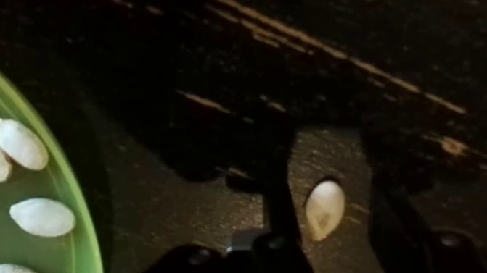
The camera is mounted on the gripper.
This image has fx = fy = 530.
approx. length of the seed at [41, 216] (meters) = 0.02
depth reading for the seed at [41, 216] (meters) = 0.17
